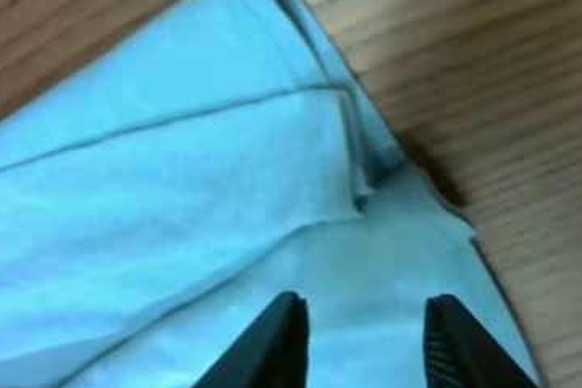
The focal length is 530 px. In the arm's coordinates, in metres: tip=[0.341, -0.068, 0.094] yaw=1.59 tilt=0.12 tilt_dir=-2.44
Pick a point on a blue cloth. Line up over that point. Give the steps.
Blue cloth: pixel (198, 185)
Where the gripper would land: (386, 131)
Offset right in the picture ≈ -0.074 m
Offset up in the picture ≈ -0.026 m
Picture right, in the arm's axes = (cos(yaw), sin(yaw)) = (cos(1.59), sin(1.59)) = (-0.019, 1.000)
Picture up, in the arm's axes = (-sin(yaw), cos(yaw)) = (-1.000, -0.019)
Move = offset right × picture right + offset up × picture up = -0.074 × (-0.019, 1.000) + (-0.026) × (-1.000, -0.019) = (0.027, -0.074) m
Goal = tip + move = (0.341, -0.068) + (0.027, -0.074) = (0.368, -0.142) m
Distance to move = √(0.027² + (-0.074)²) = 0.079 m
Already lined up (within 0.02 m)? 0.079 ≥ 0.02, so no
